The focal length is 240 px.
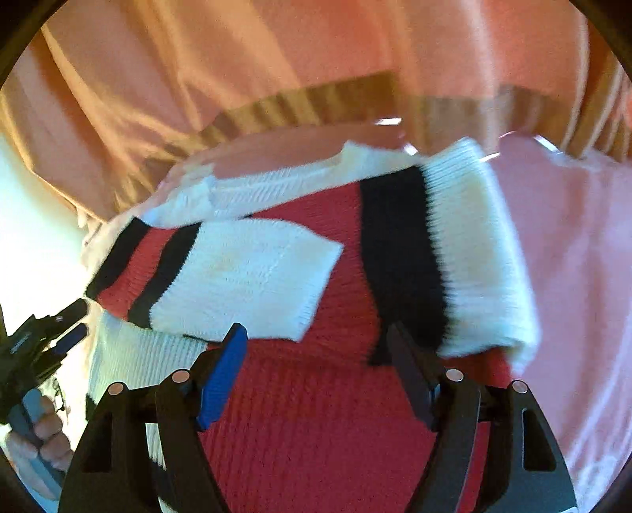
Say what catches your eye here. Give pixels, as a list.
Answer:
- pale pink sheet [573, 257]

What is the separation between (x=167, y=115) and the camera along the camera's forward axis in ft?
0.849

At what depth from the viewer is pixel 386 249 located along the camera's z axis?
0.169 metres

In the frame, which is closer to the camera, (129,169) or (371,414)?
(371,414)

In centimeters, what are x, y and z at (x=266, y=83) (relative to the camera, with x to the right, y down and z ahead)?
(-6.1, -22.6, 23.7)

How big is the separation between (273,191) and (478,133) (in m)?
0.231

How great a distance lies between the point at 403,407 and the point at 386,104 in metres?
0.313

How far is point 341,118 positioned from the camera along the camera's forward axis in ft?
0.916

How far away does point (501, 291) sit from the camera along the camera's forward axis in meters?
0.108

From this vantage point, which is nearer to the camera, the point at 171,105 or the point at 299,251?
the point at 299,251

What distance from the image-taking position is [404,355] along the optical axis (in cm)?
9.1

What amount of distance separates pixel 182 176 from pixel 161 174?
0.175ft

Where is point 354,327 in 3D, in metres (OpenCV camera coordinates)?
(0.024, 0.039, 0.151)

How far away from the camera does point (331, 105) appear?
0.864ft

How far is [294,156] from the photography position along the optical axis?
28.6 cm

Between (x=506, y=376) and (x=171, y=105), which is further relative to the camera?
(x=171, y=105)

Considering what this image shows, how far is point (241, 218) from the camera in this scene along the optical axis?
24.8 centimetres

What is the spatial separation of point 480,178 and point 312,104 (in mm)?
224
